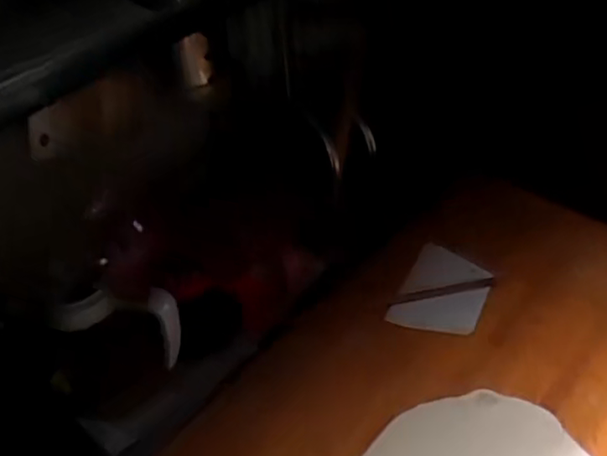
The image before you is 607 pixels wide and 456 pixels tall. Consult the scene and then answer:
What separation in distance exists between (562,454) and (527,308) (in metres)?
0.168

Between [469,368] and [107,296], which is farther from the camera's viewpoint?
[469,368]

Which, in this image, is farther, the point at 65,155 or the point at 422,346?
the point at 422,346

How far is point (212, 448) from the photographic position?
57.7cm

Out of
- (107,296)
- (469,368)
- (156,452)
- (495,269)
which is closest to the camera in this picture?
(107,296)

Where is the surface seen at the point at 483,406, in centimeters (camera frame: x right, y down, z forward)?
(16.5, 16.4, 57.1)

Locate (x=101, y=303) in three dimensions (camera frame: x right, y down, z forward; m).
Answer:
(-0.156, 0.058, 0.481)

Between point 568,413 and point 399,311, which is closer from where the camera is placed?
point 568,413

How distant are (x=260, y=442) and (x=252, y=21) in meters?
0.381

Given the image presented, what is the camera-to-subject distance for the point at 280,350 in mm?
636

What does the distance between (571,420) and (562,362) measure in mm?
64

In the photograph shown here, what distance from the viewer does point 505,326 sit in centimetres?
65.4

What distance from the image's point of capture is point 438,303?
0.687 metres

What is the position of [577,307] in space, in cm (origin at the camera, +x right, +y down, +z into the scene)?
(29.2, 8.4, 66.5)

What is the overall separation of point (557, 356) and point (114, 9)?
517 millimetres

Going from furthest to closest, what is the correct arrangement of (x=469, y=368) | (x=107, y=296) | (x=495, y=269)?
(x=495, y=269) → (x=469, y=368) → (x=107, y=296)

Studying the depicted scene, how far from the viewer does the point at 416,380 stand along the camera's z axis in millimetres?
629

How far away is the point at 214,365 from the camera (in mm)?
600

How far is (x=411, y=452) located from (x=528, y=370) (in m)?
0.163

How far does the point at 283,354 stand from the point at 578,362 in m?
0.295

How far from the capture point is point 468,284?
69.8cm

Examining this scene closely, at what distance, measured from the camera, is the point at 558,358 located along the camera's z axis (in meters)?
0.627

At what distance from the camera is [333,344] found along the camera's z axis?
65.1cm
